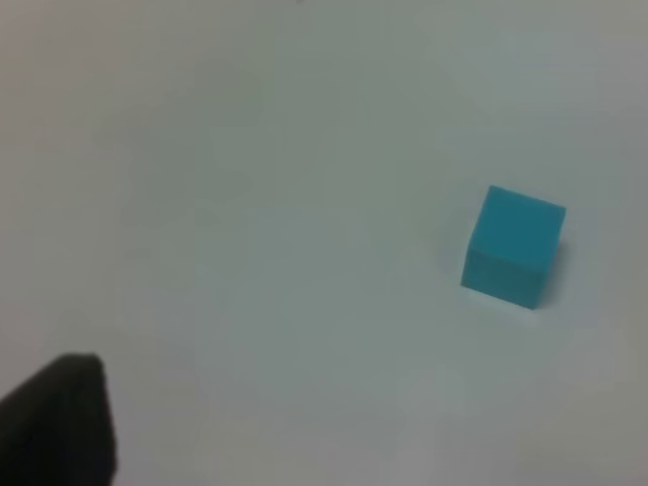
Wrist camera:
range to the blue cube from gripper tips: 28.9 cm
